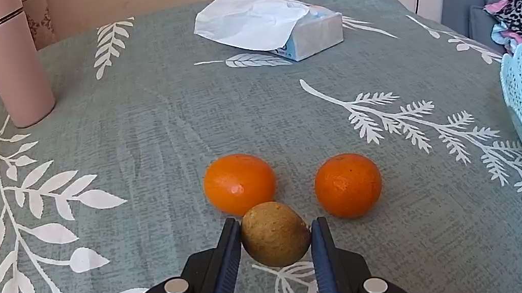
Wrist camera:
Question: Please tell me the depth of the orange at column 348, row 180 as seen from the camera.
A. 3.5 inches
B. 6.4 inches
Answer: B.

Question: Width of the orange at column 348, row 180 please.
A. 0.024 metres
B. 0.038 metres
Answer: B.

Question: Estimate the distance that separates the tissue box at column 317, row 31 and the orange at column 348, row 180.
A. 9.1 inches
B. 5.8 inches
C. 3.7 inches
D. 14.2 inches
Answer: A.

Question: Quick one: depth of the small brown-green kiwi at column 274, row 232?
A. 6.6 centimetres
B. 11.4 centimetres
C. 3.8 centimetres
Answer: B.

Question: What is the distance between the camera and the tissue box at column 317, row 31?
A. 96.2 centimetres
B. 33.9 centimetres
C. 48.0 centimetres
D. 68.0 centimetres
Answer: B.

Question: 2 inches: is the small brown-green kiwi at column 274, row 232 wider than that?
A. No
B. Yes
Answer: A.

